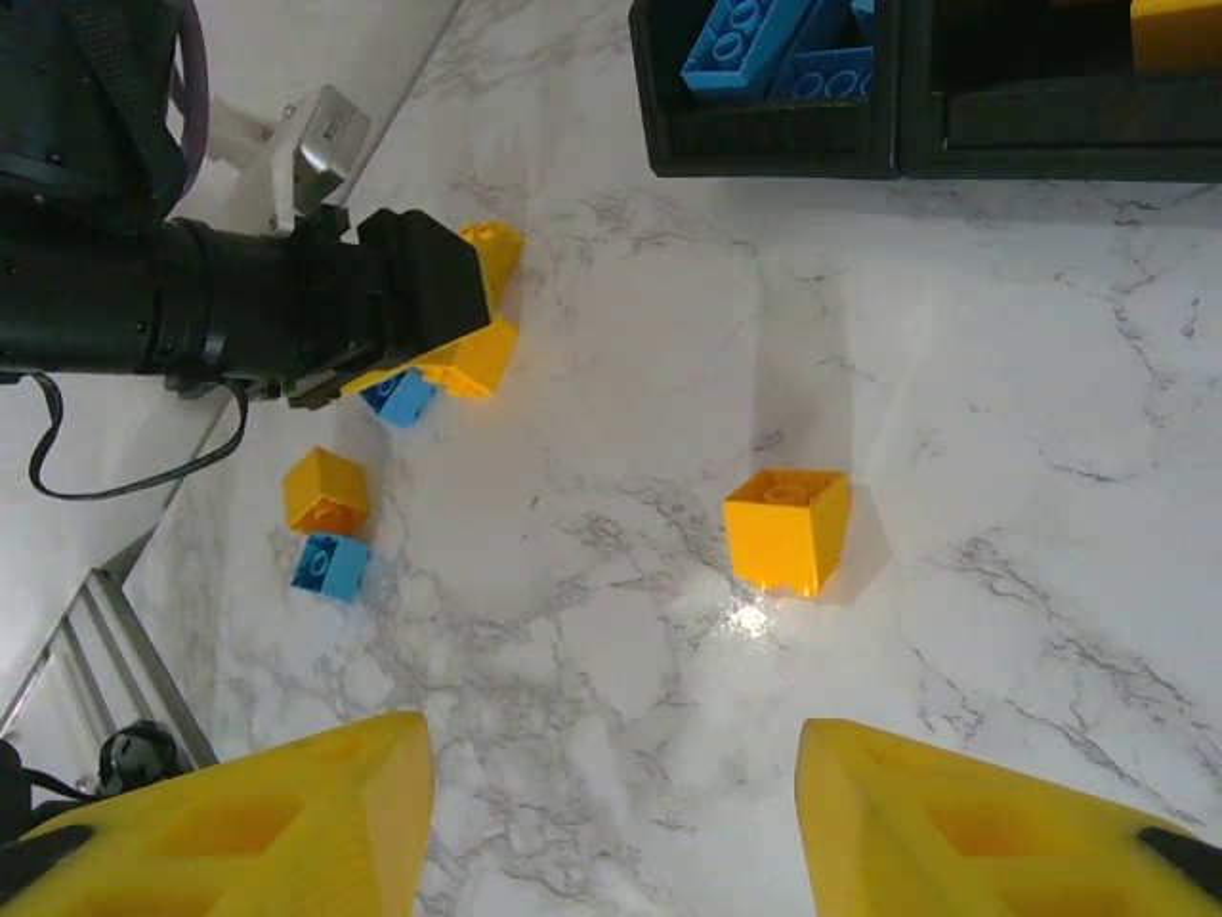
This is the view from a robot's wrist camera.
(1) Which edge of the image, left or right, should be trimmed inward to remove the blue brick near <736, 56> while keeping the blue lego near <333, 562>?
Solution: right
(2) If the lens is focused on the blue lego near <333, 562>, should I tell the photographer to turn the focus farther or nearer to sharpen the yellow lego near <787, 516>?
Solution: nearer
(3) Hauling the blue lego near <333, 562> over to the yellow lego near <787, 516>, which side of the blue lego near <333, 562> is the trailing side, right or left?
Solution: left
